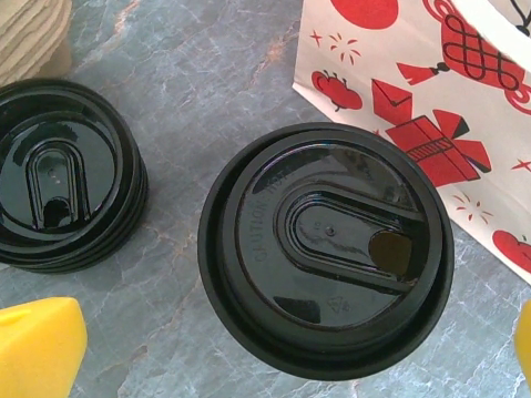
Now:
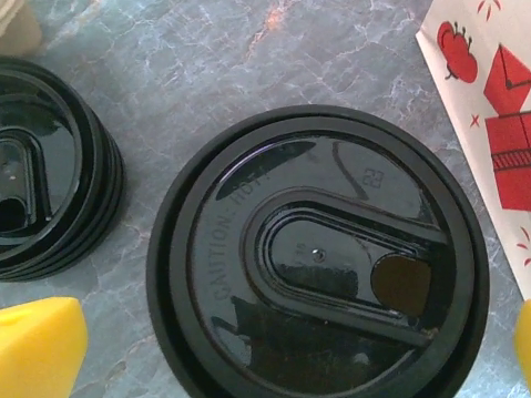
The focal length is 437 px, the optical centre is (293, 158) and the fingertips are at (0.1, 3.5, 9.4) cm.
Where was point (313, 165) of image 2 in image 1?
[323, 167]
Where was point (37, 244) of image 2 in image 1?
[78, 239]
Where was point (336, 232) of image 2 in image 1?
[342, 214]
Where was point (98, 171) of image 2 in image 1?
[135, 176]
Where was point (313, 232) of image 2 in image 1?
[325, 214]
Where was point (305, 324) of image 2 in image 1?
[323, 278]
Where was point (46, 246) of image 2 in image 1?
[85, 241]
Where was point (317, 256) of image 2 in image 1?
[329, 231]
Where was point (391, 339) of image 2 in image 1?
[385, 288]
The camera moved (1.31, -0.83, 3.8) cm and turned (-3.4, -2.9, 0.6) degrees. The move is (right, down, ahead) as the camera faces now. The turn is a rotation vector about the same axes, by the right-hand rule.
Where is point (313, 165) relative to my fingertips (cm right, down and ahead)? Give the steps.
Same point in image 1: (323, 167)
Lens distortion: small
Corrected for the turn = (323, 167) rotated by (3.4, 2.9, -0.6) degrees = (345, 141)
Shift in x = 345 - 313 = 32 px
Pixels from centre = 345 - 293 = 52 px
Depth = (focal length * move right - pixels from centre * move ahead) / shift = (437 * 1.31 - 52 * 3.8) / 32 = (572.47 - 197.6) / 32 = 374.87 / 32 = 11.7 cm
Right of the camera = (x - centre x) * depth / focal length = (313 - 293) * 11.7 / 437 = 0.5 cm
Down from the camera = (y - centre y) * depth / focal length = (165 - 158) * 11.7 / 437 = 0.2 cm
Offset = (right, down, depth) - fingertips = (0.5, 0.2, 11.7) - (0.1, 3.5, 9.4) = (0.4, -3.3, 2.3) cm
Between the fingers? no
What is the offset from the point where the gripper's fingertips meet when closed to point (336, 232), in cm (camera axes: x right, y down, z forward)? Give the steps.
Same point in image 1: (342, 214)
Lens distortion: small
Corrected for the turn = (342, 214) rotated by (3.4, 2.9, -0.6) degrees = (365, 187)
Shift in y = 187 - 232 = -45 px
Pixels from centre = 187 - 158 = 29 px
Depth = (focal length * move down - pixels from centre * move ahead) / shift = (437 * (-0.83) - 29 * 3.8) / (-45) = (-362.71 - 110.2) / (-45) = -472.91 / (-45) = 10.5 cm
Right of the camera = (x - centre x) * depth / focal length = (336 - 293) * 10.5 / 437 = 1.0 cm
Down from the camera = (y - centre y) * depth / focal length = (232 - 158) * 10.5 / 437 = 1.8 cm
Offset = (right, down, depth) - fingertips = (1.0, 1.8, 10.5) - (0.1, 3.5, 9.4) = (0.9, -1.7, 1.1) cm
Between the fingers? no
